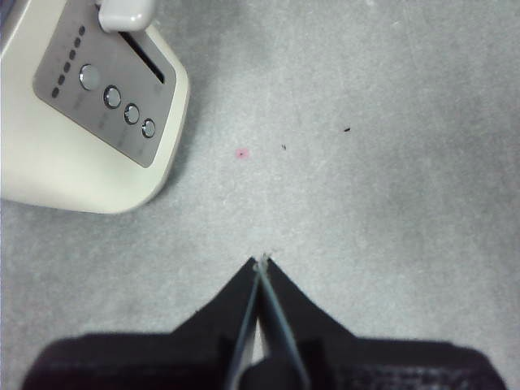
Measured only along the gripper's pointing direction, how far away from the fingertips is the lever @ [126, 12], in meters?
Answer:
0.107 m more.
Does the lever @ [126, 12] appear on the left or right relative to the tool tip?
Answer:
Left for the lever @ [126, 12].
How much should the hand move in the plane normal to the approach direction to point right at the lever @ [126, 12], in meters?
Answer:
Shift 0.076 m left and 0.092 m up.
